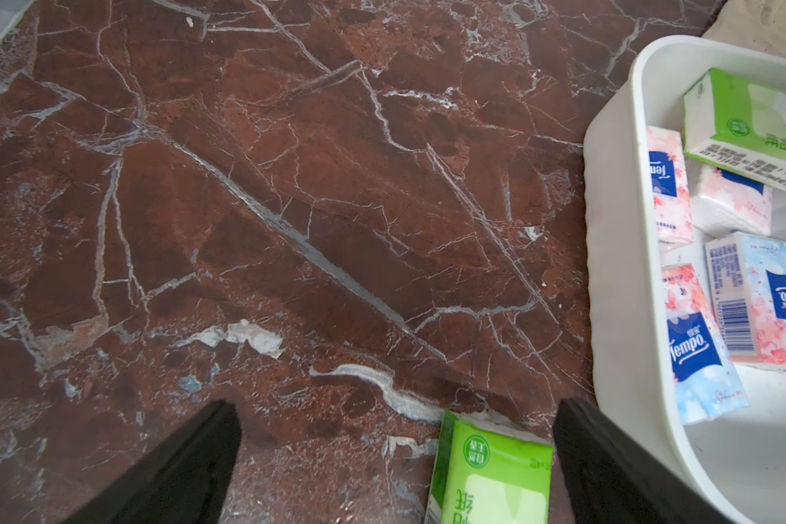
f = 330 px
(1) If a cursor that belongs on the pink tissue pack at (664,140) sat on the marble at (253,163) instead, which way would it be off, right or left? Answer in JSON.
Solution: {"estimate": "left"}
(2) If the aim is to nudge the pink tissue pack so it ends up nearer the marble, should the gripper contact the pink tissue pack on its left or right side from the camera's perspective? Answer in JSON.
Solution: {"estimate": "right"}
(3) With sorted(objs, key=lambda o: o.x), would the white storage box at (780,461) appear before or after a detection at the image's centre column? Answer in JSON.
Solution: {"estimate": "after"}
